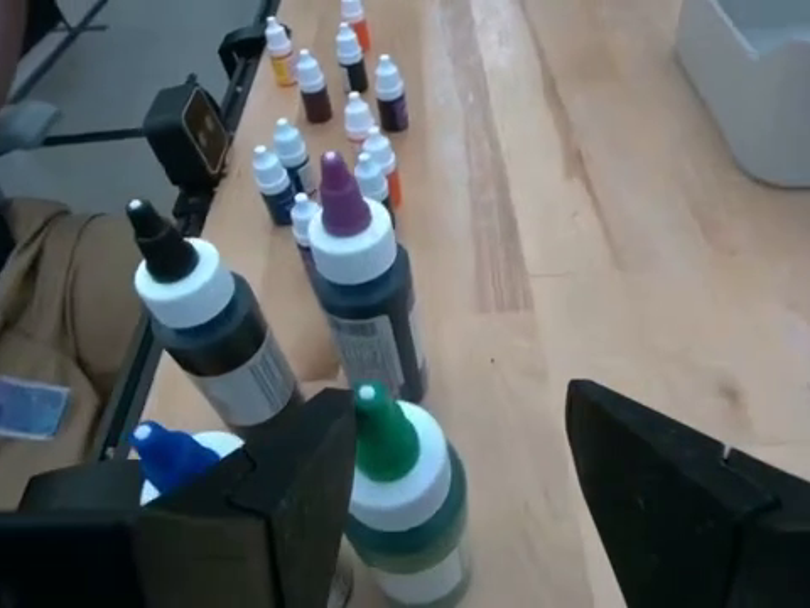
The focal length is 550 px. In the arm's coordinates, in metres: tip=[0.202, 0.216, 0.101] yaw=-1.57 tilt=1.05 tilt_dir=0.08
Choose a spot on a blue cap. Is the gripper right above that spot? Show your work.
Blue cap: pixel (181, 455)
Spot straight below the gripper: (484, 556)
Offset right in the picture ~ -0.057 m
Offset up in the picture ~ -0.008 m, after correcting for the viewing angle (in raw pixels, the point is above the landing spot)
Picture right, in the arm's axes = (cos(yaw), sin(yaw)) = (cos(-1.57), sin(-1.57)) = (0.001, -1.000)
Picture up, in the arm's axes = (-sin(yaw), cos(yaw)) = (1.000, 0.001)
Move = offset right * picture right + offset up * picture up = -0.057 * (0.001, -1.000) + (-0.008) * (1.000, 0.001) = (-0.008, 0.057) m
Goal = tip + move = (0.202, 0.216) + (-0.008, 0.057) = (0.194, 0.273) m
Distance to move = sqrt((-0.008)**2 + 0.057**2) = 0.058 m
Lined up (within 0.02 m)? 0.058 >= 0.02, so no
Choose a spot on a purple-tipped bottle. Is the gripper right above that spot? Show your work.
Purple-tipped bottle: pixel (367, 304)
Spot straight below the gripper: (484, 556)
Offset right in the picture ~ -0.030 m
Offset up in the picture ~ 0.060 m
Picture right, in the arm's axes = (cos(yaw), sin(yaw)) = (cos(-1.57), sin(-1.57)) = (0.001, -1.000)
Picture up, in the arm's axes = (-sin(yaw), cos(yaw)) = (1.000, 0.001)
Move = offset right * picture right + offset up * picture up = -0.030 * (0.001, -1.000) + 0.060 * (1.000, 0.001) = (0.060, 0.030) m
Goal = tip + move = (0.202, 0.216) + (0.060, 0.030) = (0.262, 0.246) m
Distance to move = sqrt(0.060**2 + 0.030**2) = 0.067 m
Lined up (within 0.02 m)? 0.067 >= 0.02, so no
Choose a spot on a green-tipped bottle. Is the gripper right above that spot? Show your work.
Green-tipped bottle: pixel (400, 497)
Spot straight below the gripper: (484, 556)
Offset right in the picture ~ -0.016 m
Offset up in the picture ~ -0.011 m, after correcting for the viewing angle (in raw pixels, the point is above the landing spot)
Picture right, in the arm's axes = (cos(yaw), sin(yaw)) = (cos(-1.57), sin(-1.57)) = (0.001, -1.000)
Picture up, in the arm's axes = (-sin(yaw), cos(yaw)) = (1.000, 0.001)
Move = offset right * picture right + offset up * picture up = -0.016 * (0.001, -1.000) + (-0.011) * (1.000, 0.001) = (-0.011, 0.016) m
Goal = tip + move = (0.202, 0.216) + (-0.011, 0.016) = (0.191, 0.232) m
Distance to move = sqrt((-0.011)**2 + 0.016**2) = 0.019 m
Lined up (within 0.02 m)? 0.019 < 0.02, so yes
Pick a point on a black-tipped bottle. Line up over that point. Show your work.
Black-tipped bottle: pixel (215, 330)
Spot straight below the gripper: (484, 556)
Offset right in the picture ~ -0.079 m
Offset up in the picture ~ 0.051 m
Picture right, in the arm's axes = (cos(yaw), sin(yaw)) = (cos(-1.57), sin(-1.57)) = (0.001, -1.000)
Picture up, in the arm's axes = (-sin(yaw), cos(yaw)) = (1.000, 0.001)
Move = offset right * picture right + offset up * picture up = -0.079 * (0.001, -1.000) + 0.051 * (1.000, 0.001) = (0.051, 0.079) m
Goal = tip + move = (0.202, 0.216) + (0.051, 0.079) = (0.253, 0.295) m
Distance to move = sqrt(0.051**2 + 0.079**2) = 0.094 m
Lined up already (within 0.02 m)? 0.094 >= 0.02, so no
